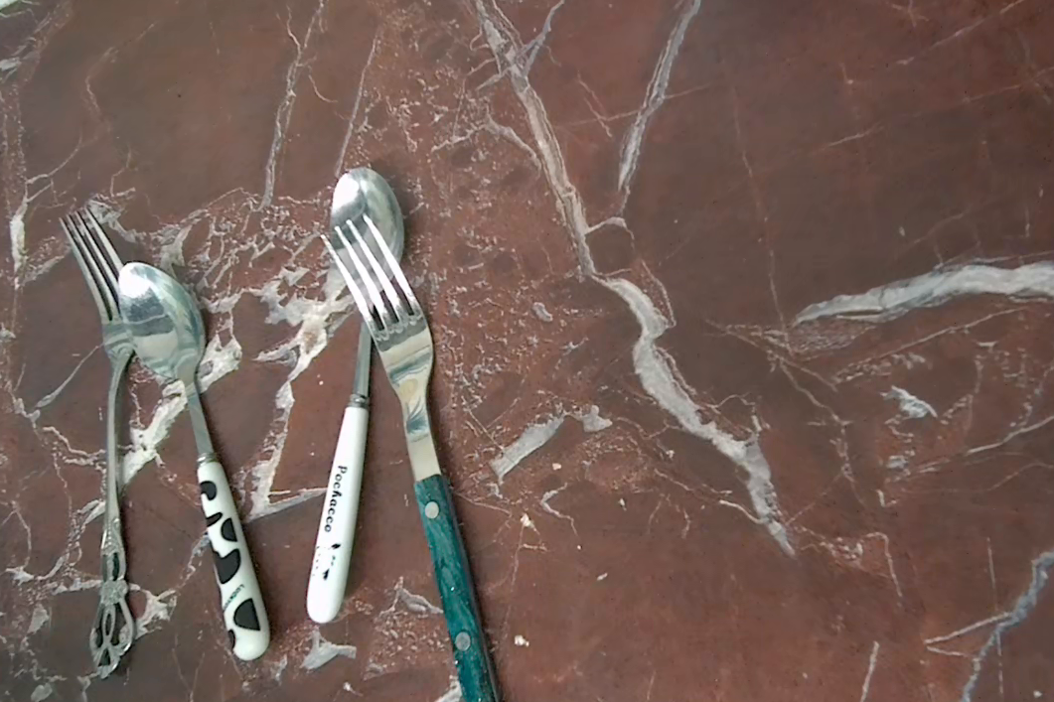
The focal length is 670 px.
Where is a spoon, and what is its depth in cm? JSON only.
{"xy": [156, 303], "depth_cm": 30.4}
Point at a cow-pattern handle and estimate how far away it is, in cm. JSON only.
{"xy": [242, 605], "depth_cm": 27.0}
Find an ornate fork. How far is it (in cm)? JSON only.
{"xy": [109, 641], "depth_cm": 30.0}
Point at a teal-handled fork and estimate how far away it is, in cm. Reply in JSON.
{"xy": [362, 253], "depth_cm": 28.2}
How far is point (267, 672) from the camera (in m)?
0.275
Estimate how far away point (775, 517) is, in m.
0.224
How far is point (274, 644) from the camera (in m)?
0.277
